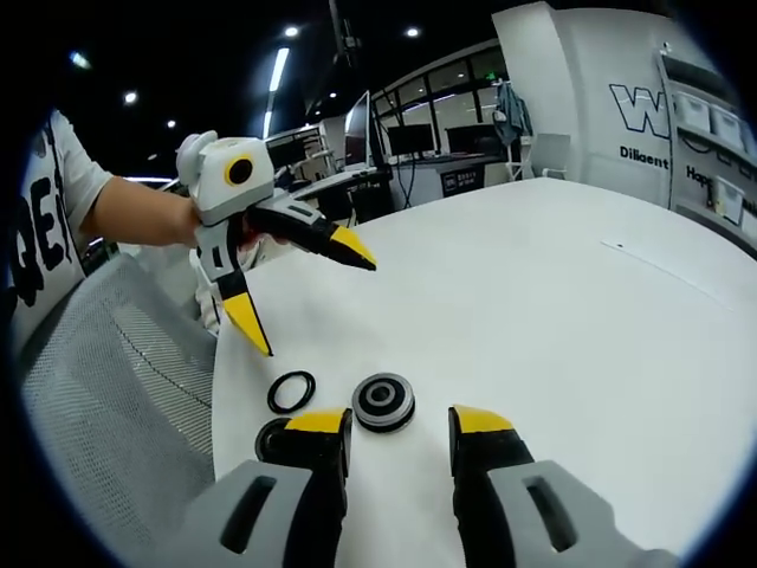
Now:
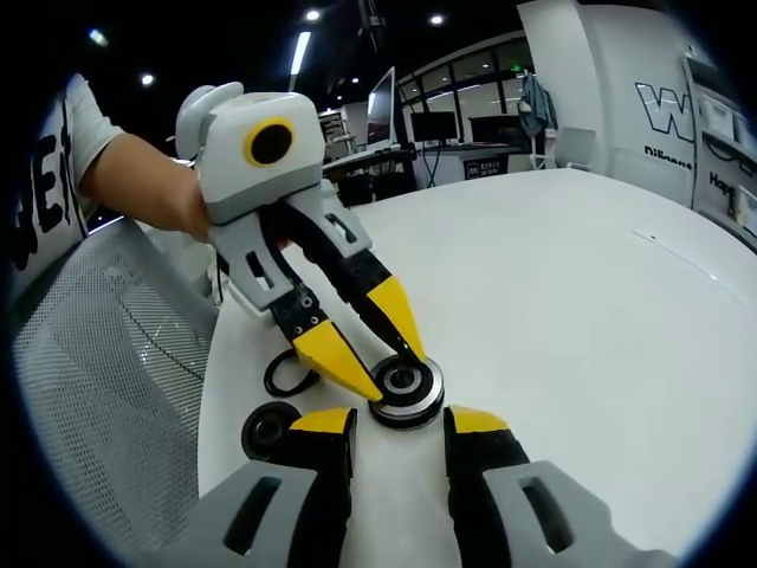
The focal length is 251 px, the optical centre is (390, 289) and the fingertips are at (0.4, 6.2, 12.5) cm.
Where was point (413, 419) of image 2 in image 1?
[390, 424]
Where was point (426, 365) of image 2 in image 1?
[399, 382]
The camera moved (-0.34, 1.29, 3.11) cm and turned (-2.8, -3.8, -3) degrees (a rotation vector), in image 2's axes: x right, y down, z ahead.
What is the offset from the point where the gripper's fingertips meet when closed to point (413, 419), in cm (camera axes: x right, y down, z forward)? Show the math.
Same point in image 1: (390, 424)
Lens distortion: too large to triangulate
Depth ~ 11.4 cm
Right of the camera ~ 1.1 cm
Down from the camera ~ 6.5 cm
From the fingertips = (right, down, depth) - fingertips = (1.1, 6.5, 11.4) - (0.4, 6.2, 12.5) = (0.7, 0.3, -1.1) cm
Between the fingers? yes
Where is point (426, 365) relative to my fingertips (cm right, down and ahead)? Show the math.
Same point in image 1: (399, 382)
Lens distortion: too large to triangulate
Depth ~ 13.1 cm
Right of the camera = (x - centre x) * depth / focal length = (426 - 390) * 13.1 / 251 = 1.9 cm
Down from the camera = (y - centre y) * depth / focal length = (365 - 289) * 13.1 / 251 = 4.0 cm
From the fingertips = (right, down, depth) - fingertips = (1.9, 4.0, 13.1) - (0.4, 6.2, 12.5) = (1.5, -2.2, 0.6) cm
Between the fingers? no
